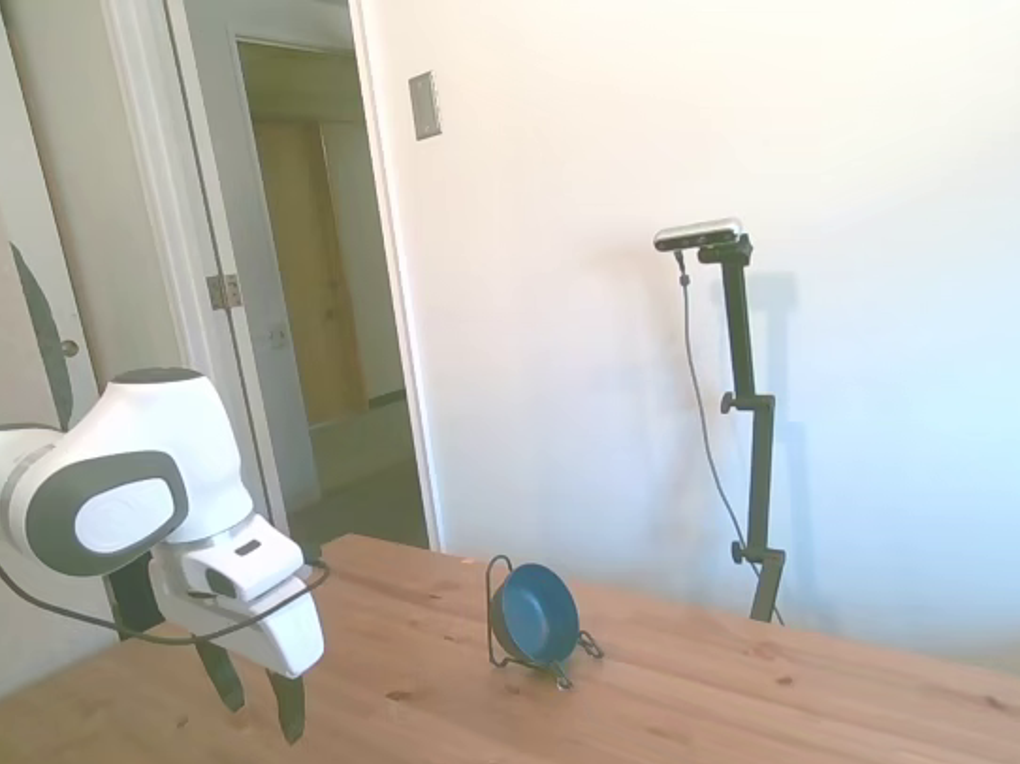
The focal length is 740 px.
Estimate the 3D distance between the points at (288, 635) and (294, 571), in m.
0.05
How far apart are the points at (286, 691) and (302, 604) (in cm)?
10.1
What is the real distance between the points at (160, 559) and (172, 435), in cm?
11.8
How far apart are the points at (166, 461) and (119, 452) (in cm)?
3.2
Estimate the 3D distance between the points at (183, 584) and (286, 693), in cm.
13.5
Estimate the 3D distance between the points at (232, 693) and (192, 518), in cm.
23.3
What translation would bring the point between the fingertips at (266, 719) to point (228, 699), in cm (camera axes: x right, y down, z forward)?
-4.0, -1.6, 1.2
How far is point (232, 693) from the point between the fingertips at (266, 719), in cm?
4.5
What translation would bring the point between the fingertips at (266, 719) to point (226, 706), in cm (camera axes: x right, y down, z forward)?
-4.2, -0.8, 1.4
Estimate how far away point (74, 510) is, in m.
0.50
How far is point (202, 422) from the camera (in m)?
0.58
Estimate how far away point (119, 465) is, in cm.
52.3
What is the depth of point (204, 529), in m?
0.59
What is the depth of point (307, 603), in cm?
61.1
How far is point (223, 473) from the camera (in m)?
0.59
